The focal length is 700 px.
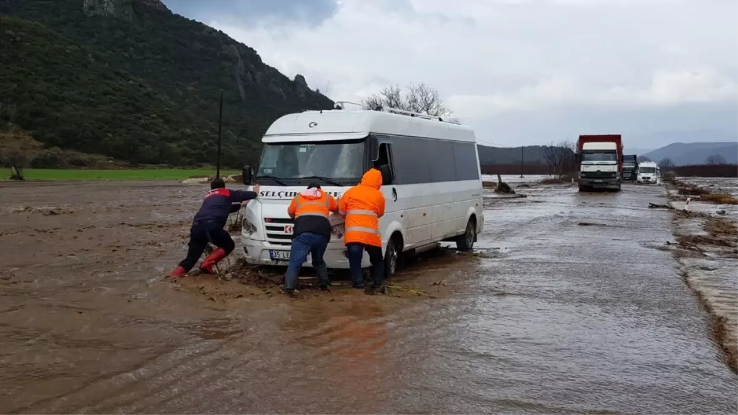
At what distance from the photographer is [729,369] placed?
6488 millimetres

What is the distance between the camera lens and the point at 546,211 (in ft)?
89.7

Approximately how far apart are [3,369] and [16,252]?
8.96 meters

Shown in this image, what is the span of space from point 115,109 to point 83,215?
5259 cm

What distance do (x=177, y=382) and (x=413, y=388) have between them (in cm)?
192

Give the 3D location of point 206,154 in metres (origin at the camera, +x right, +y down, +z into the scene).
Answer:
(-17.47, -5.69, 75.25)

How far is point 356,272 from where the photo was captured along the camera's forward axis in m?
9.55

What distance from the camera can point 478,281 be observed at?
10984mm

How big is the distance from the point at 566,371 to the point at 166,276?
656 centimetres

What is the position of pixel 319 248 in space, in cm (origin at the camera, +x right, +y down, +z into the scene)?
(-66, 54, 932)

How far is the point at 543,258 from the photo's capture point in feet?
45.0

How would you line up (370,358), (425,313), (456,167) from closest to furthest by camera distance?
(370,358)
(425,313)
(456,167)

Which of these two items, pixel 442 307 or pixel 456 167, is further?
pixel 456 167

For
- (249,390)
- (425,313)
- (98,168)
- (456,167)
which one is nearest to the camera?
(249,390)

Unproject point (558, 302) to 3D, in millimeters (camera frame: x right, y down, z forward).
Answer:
(2554, 1277, 9430)

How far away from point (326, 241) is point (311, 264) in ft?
1.85

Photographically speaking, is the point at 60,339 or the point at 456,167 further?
the point at 456,167

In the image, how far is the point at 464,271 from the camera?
1205cm

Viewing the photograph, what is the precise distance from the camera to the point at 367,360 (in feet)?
21.2

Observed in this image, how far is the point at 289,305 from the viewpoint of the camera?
868cm

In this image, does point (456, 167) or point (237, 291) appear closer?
point (237, 291)

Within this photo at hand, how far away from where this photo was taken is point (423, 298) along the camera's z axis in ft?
31.0

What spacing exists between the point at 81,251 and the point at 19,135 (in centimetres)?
5210
